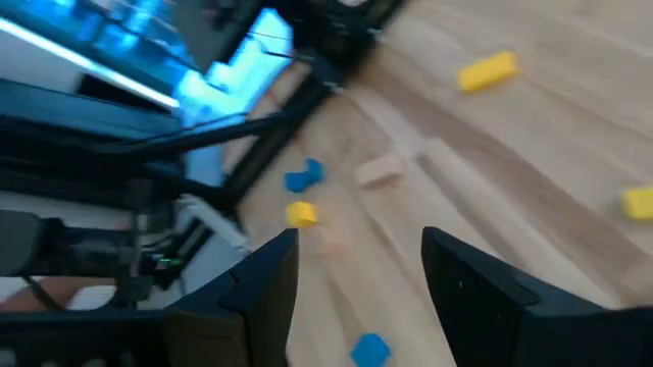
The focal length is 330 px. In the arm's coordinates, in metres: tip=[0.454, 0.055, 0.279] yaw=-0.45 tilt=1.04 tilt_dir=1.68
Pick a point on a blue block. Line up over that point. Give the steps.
Blue block: pixel (372, 351)
Where the gripper would land: (555, 308)
Gap right in the image ≈ -0.183 m
Gap up in the image ≈ -0.034 m
Image right, in the arm's axes = (cos(yaw), sin(yaw)) = (cos(-0.45), sin(-0.45)) = (0.900, -0.435)
Image up, in the arm's axes = (-sin(yaw), cos(yaw)) = (0.435, 0.900)
Move = gap right × image right + gap up × image up = -0.183 × (0.900, -0.435) + (-0.034) × (0.435, 0.900) = (-0.179, 0.049) m
New position = tip + move = (0.454, 0.055) + (-0.179, 0.049) = (0.275, 0.104) m
Distance to move = √((-0.179)² + 0.049²) = 0.186 m
Lined up before moving (within 0.02 m)? 0.186 ≥ 0.02, so no
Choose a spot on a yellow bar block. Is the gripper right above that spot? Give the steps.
Yellow bar block: pixel (495, 67)
Where the gripper would land: (555, 308)
Gap right in the image ≈ 0.012 m (measured in the arm's xy plane; from this camera angle, the point appears left of the landing spot)
Gap up in the image ≈ 0.263 m
Image right, in the arm's axes = (cos(yaw), sin(yaw)) = (cos(-0.45), sin(-0.45)) = (0.900, -0.435)
Image up, in the arm's axes = (-sin(yaw), cos(yaw)) = (0.435, 0.900)
Move = gap right × image right + gap up × image up = 0.012 × (0.900, -0.435) + 0.263 × (0.435, 0.900) = (0.125, 0.231) m
New position = tip + move = (0.454, 0.055) + (0.125, 0.231) = (0.579, 0.286) m
Distance to move = √(0.125² + 0.231²) = 0.263 m
Lined up (within 0.02 m)? 0.263 ≥ 0.02, so no
